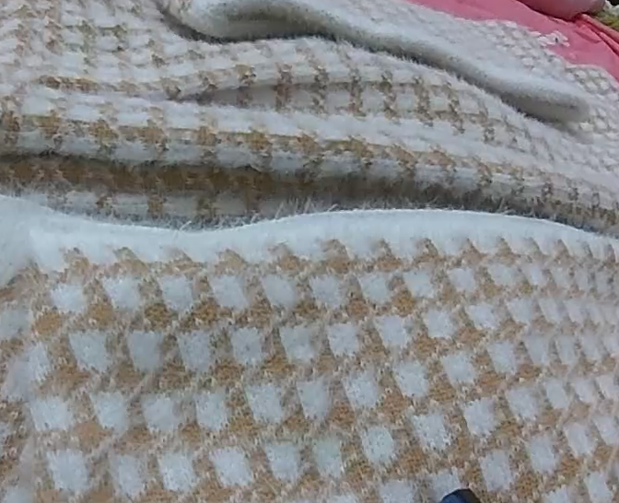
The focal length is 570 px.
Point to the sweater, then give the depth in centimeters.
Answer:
(192,368), 11.1 centimeters

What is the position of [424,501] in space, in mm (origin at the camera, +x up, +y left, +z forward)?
(-49, -25, 104)

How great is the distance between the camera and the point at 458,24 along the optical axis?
0.985ft

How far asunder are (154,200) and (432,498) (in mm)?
98

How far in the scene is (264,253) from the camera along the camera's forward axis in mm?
133

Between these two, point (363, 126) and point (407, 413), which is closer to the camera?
point (407, 413)

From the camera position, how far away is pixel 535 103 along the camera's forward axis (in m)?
0.25

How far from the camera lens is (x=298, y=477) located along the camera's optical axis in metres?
0.10

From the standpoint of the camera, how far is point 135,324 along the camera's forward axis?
0.11 meters

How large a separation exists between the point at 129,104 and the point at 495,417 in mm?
123

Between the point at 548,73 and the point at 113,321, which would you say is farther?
the point at 548,73

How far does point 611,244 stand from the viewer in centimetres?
18.1

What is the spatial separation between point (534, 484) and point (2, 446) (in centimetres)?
11.1

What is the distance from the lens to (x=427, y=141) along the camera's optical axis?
0.17 metres

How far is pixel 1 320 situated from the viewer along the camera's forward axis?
10.7cm

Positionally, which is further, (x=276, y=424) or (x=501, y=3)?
(x=501, y=3)

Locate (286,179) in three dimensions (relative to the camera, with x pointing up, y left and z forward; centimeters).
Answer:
(1.9, 0.6, 15.2)

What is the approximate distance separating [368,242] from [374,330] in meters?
0.03
